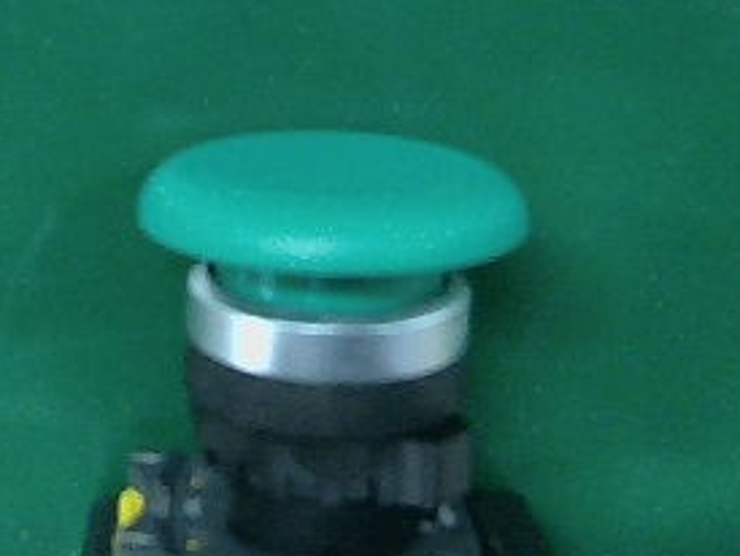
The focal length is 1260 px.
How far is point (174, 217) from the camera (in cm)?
12.7
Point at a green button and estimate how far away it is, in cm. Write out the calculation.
Location: (330, 225)
Edge pixels: (141, 224), (527, 224)
Size in the image = 527 − 141 = 386 px
Real size ≈ 3.9 cm
Depth = focal length × real size ÷ size in the image = 1260 × 3.9 ÷ 386 = 12.7 cm
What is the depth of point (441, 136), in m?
0.139
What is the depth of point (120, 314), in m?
0.144
